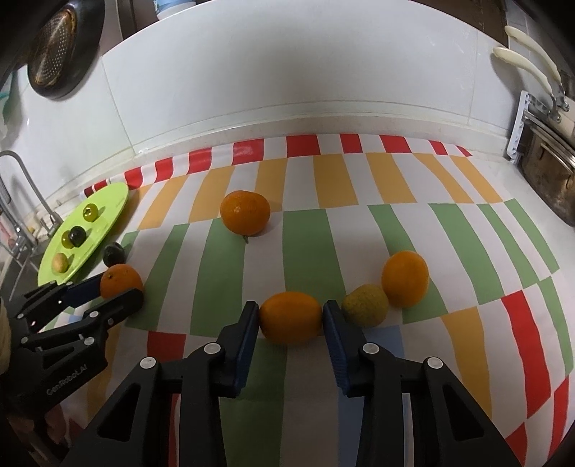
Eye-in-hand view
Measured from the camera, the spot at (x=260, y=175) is 25 cm away.
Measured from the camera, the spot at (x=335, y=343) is 9 cm away.
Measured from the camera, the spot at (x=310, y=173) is 24 cm away.
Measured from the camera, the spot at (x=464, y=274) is 14 cm away.
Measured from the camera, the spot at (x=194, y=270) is 17 cm away.
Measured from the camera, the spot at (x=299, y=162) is 26 cm away.
